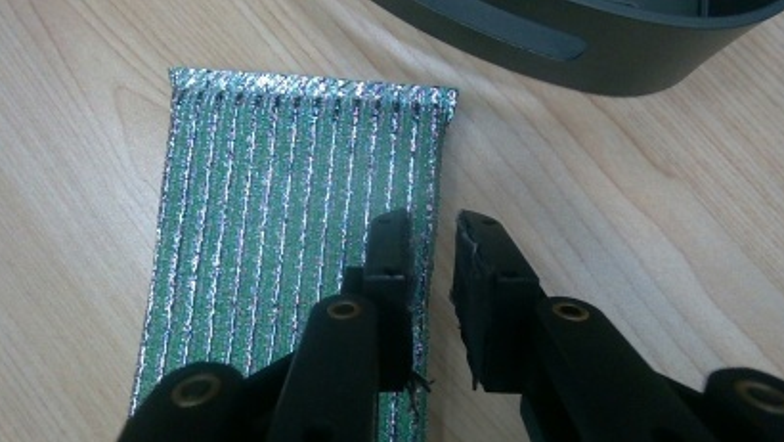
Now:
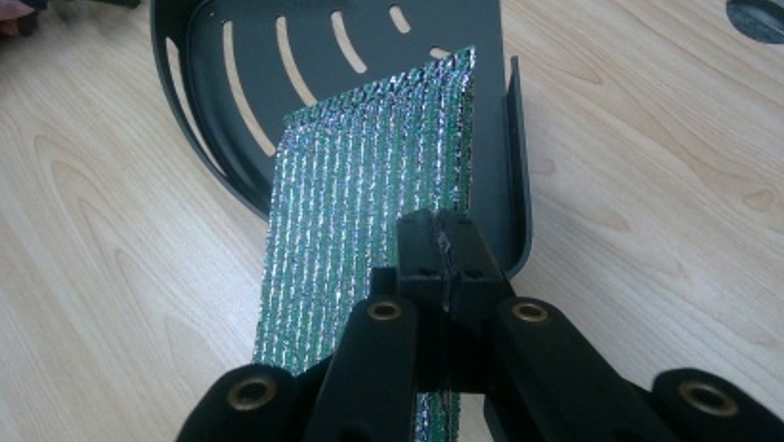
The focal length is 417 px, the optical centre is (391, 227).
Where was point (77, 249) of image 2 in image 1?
out of view
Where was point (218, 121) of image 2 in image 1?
out of view
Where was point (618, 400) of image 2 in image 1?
on the gripper
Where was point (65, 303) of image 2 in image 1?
out of view
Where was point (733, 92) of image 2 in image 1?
out of view
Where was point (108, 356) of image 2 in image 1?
[8, 141]
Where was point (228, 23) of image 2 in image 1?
out of view
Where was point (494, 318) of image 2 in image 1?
on the gripper
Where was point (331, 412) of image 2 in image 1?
on the gripper
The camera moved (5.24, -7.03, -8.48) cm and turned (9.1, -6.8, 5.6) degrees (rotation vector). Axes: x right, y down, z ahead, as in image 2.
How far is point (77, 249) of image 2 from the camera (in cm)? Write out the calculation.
In image 1: out of view, so can't triangulate
Estimated depth ~ 26.7 cm
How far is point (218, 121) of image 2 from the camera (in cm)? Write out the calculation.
In image 1: out of view, so can't triangulate
Estimated depth ~ 27.7 cm
